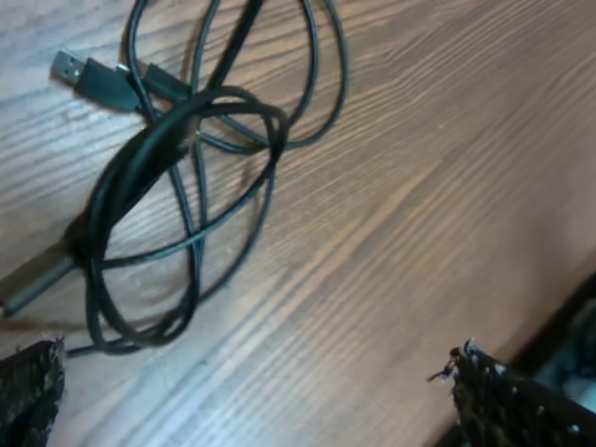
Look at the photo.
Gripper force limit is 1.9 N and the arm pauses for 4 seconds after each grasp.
<question>Which one's further back, the spot at (566, 385) or the spot @ (83, 75)?</question>
<answer>The spot at (566, 385)</answer>
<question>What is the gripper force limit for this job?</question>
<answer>The gripper force limit is 1.9 N.</answer>
<question>how far the spot @ (83, 75) from the spot at (56, 241)</question>
<answer>Approximately 8 cm</answer>
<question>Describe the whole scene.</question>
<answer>A dark cable lies loosely bundled on a brown surface with a wood grain, with a metal-tipped connector near the upper left. Dark gripper tips show at the lower corners, and there is a blurry dark object at the lower right.</answer>
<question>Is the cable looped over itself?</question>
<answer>Yes, it is.</answer>
<question>Can you tell if the spot at (19, 221) is closer to the camera than the spot at (347, 342)? Reply YES or NO.</question>
<answer>YES</answer>
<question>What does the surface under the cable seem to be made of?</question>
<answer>It seems to be made of wood, or something with a wood-grain finish.</answer>
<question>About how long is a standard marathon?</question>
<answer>A standard marathon is about 42.2 kilometres long.</answer>
